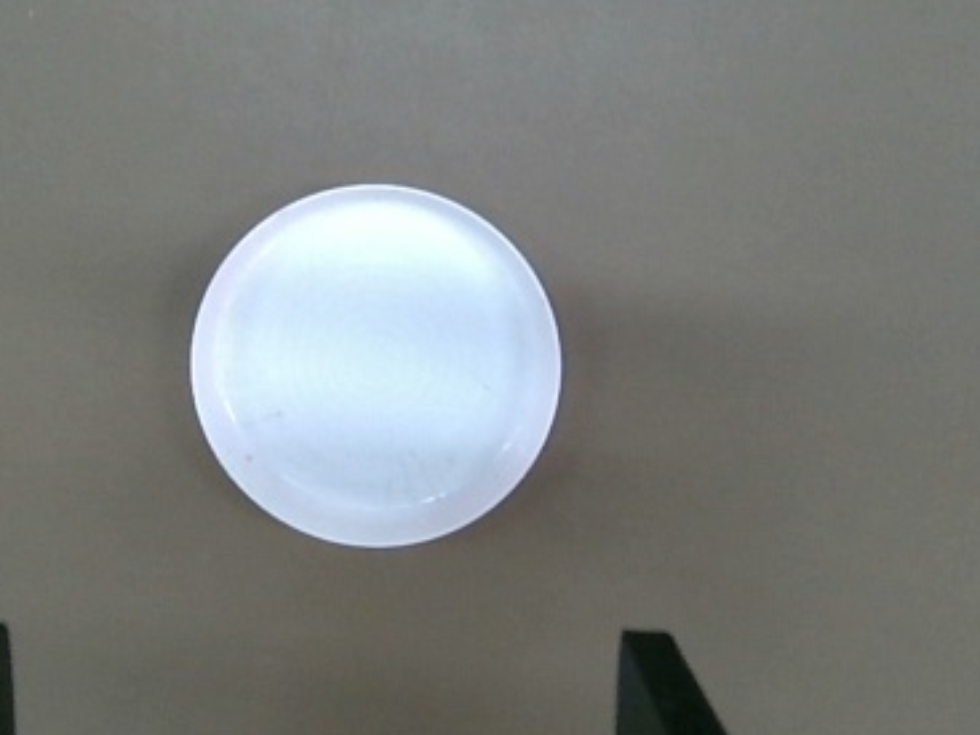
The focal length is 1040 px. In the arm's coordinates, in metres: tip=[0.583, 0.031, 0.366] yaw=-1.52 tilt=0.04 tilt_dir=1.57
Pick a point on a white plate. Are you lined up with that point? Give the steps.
White plate: pixel (377, 335)
Spot straight below the gripper: (397, 314)
Error right in the picture ≈ -0.011 m
Error up in the picture ≈ -0.010 m
Picture right, in the arm's axes = (cos(yaw), sin(yaw)) = (cos(-1.52), sin(-1.52)) = (0.051, -0.999)
Picture up, in the arm's axes = (-sin(yaw), cos(yaw)) = (0.999, 0.051)
Move = error right * picture right + error up * picture up = -0.011 * (0.051, -0.999) + (-0.010) * (0.999, 0.051) = (-0.011, 0.010) m
Target = tip + move = (0.583, 0.031) + (-0.011, 0.010) = (0.572, 0.041) m
Length of the move = sqrt((-0.011)^2 + 0.010^2) = 0.015 m
Lined up (within 0.02 m)? 0.015 < 0.02, so yes
